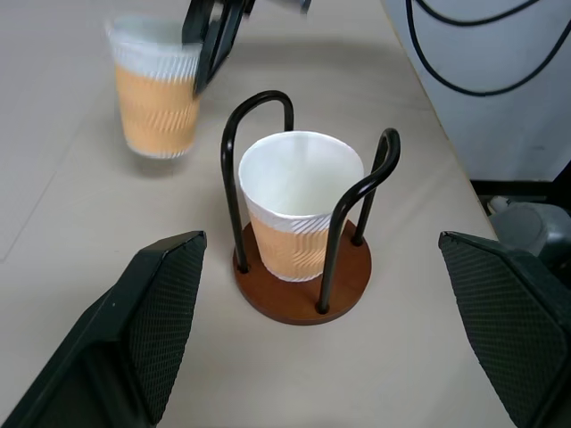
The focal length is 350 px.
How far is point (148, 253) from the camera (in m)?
0.08
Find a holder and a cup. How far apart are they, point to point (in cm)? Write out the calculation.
Holder: at (288, 302), depth ≈ 24.8 cm
Cup: at (296, 174), depth ≈ 23.8 cm
Gap across the image ≈ 8.9 cm
Depth gap = 24.8 − 23.8 = 1.0 cm
Distance = √(gap across the image² + depth gap²) = √(8.9² + 1.0²) = 9.0 cm
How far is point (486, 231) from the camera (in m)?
0.30
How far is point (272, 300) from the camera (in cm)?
24.9
